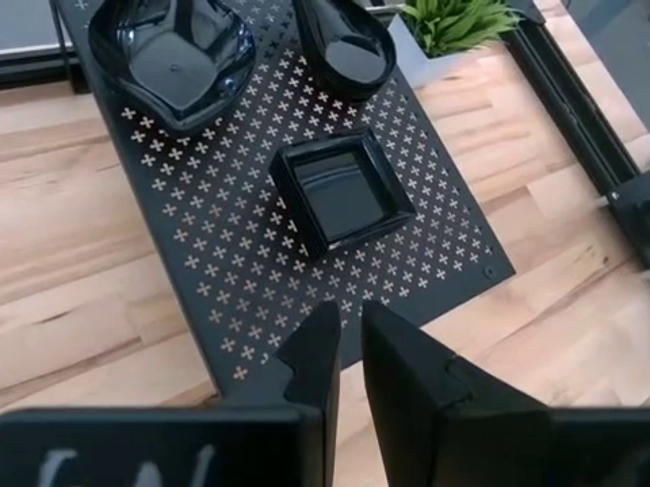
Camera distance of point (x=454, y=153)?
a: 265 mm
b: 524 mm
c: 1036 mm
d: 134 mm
b
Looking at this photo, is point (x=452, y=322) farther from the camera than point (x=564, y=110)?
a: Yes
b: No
b
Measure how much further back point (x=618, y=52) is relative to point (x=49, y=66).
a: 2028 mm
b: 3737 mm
a
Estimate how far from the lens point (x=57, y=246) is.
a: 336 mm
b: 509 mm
a
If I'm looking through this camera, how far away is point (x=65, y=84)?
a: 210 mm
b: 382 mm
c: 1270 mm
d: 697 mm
b
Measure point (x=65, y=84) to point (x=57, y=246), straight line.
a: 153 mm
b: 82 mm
a
